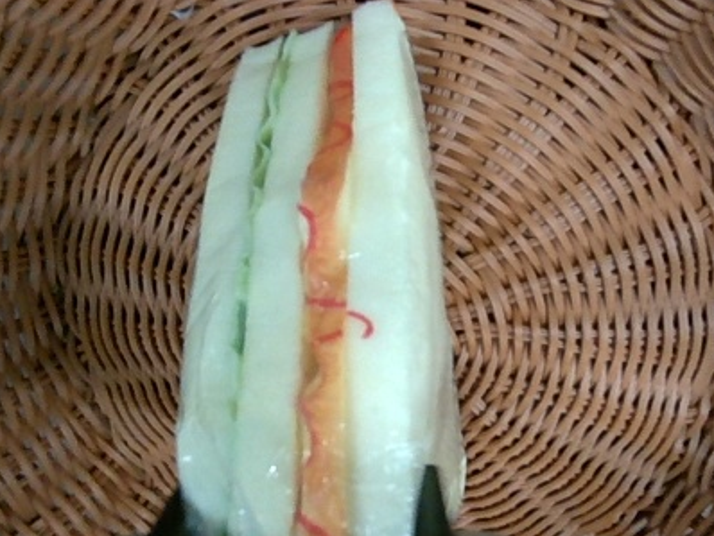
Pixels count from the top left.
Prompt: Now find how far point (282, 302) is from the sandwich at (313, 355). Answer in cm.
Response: 1.3 cm

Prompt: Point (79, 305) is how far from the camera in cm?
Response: 24.0 cm

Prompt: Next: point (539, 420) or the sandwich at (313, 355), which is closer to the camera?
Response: the sandwich at (313, 355)

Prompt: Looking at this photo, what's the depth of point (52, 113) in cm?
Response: 21.1 cm

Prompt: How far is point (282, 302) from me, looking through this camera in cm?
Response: 14.0 cm

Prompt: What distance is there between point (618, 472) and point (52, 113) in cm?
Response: 20.9 cm

